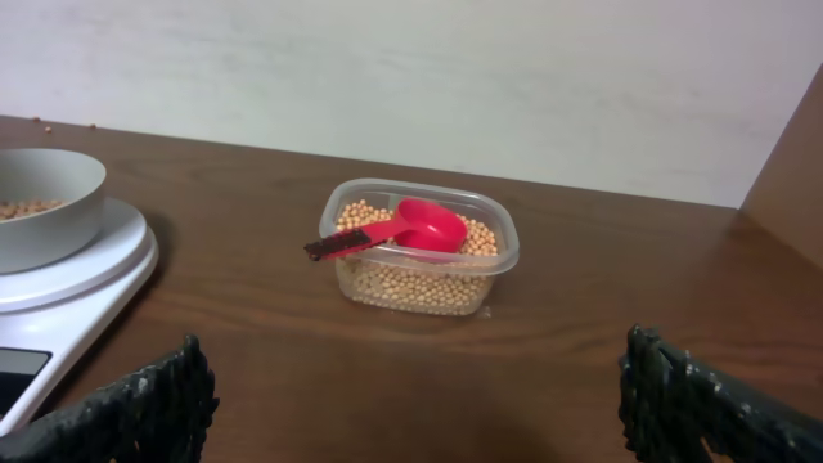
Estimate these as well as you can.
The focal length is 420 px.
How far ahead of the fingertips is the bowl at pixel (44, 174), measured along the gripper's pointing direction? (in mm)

243 millimetres

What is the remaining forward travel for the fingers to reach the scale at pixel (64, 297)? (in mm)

160 millimetres

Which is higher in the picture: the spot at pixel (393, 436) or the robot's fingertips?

The robot's fingertips

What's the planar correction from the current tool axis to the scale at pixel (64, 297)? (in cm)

23.1 centimetres left; 8.6 centimetres down

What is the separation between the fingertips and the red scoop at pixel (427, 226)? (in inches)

10.4 inches

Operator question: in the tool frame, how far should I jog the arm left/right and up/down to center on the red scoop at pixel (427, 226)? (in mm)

15 millimetres right; 74 millimetres down

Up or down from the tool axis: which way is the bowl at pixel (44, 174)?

Down

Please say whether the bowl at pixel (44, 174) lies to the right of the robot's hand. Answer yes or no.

No

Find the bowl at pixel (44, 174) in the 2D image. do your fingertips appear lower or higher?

Lower

